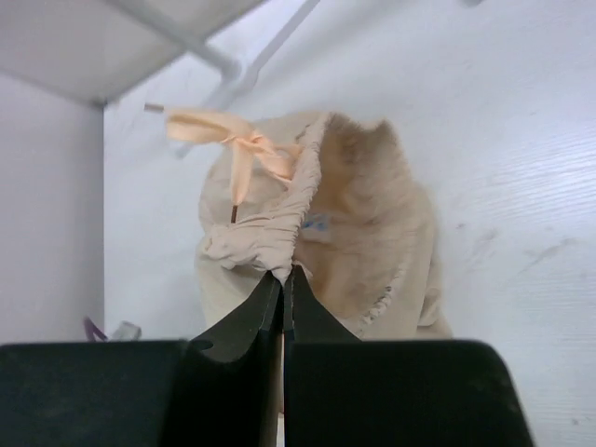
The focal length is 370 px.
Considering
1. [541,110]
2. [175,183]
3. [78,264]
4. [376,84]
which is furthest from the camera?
[78,264]

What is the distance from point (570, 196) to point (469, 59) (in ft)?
0.610

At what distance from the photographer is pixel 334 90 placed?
0.508 meters

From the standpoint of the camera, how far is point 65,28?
0.645m

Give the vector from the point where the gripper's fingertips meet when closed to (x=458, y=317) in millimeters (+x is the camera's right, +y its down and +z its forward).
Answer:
(176, 78, 244)

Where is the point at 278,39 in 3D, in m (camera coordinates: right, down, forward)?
(-0.032, -0.289, 0.566)

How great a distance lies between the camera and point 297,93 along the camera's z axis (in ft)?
1.785

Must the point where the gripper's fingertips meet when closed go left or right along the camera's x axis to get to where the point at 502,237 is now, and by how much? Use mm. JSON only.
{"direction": "right", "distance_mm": 215}

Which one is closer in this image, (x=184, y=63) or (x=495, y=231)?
(x=495, y=231)

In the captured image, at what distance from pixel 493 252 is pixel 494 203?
0.052 m

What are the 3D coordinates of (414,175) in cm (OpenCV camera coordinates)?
(13.6, -6.0, 43.4)

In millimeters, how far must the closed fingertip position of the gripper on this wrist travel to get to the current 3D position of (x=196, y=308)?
512

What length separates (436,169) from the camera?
42.1 centimetres

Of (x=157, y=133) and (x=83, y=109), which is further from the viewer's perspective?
(x=83, y=109)

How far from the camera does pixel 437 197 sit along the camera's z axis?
16.44 inches

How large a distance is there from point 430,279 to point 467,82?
0.226 metres

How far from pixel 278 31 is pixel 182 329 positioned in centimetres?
51.0

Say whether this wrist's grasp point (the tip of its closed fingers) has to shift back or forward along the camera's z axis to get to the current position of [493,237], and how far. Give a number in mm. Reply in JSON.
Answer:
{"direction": "forward", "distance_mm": 234}

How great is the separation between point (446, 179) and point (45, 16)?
0.697 metres

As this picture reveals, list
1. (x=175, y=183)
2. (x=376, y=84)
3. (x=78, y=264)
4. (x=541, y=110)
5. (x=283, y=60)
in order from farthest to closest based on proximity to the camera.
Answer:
1. (x=78, y=264)
2. (x=175, y=183)
3. (x=283, y=60)
4. (x=376, y=84)
5. (x=541, y=110)

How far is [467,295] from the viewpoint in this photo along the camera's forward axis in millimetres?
390

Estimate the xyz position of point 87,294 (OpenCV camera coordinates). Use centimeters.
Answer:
(-47.7, 15.4, 81.9)

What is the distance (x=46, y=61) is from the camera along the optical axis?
28.76 inches

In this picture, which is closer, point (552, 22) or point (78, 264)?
point (552, 22)

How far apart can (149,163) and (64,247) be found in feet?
0.929

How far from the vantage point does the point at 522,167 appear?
374mm

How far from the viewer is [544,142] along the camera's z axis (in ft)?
1.199
